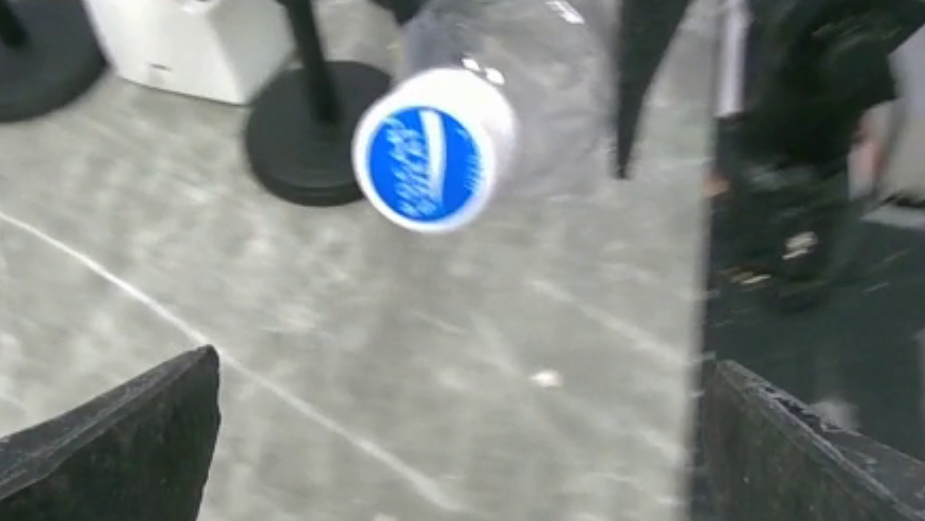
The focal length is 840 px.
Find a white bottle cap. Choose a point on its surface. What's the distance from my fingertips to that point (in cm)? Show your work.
Where the fingertips would meet: pixel (461, 378), depth ≈ 14.9 cm
White bottle cap: pixel (434, 147), depth ≈ 16.7 cm
Forward = object depth - fingertip depth = 16.7 - 14.9 = 1.8 cm
Right of the fingertips ≈ -0.6 cm
Down from the fingertips ≈ -4.4 cm
Distance = sqrt(forward^2 + right^2 + down^2) = sqrt(1.8^2 + (-0.6)^2 + (-4.4)^2) = 4.8 cm
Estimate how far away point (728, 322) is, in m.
0.436
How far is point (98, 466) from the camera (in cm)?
10.4
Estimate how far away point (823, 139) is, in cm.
45.1
